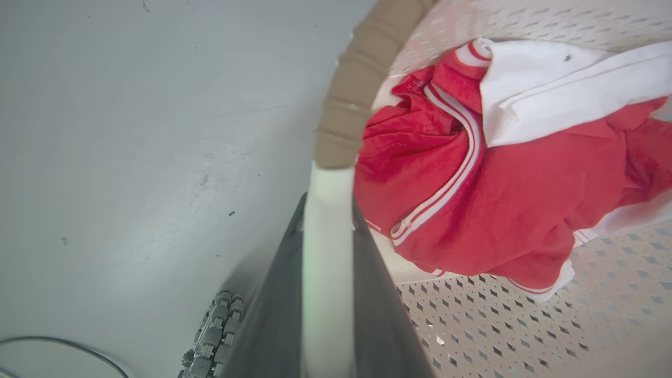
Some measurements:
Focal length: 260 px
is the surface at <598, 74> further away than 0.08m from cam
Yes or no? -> Yes.
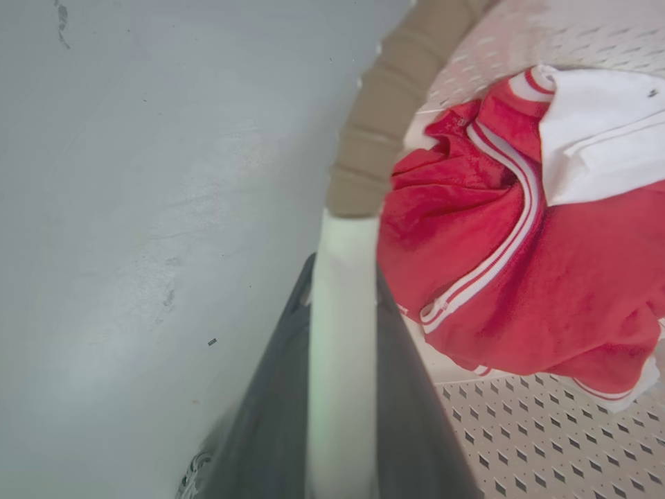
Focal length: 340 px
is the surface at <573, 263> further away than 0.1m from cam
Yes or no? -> Yes.
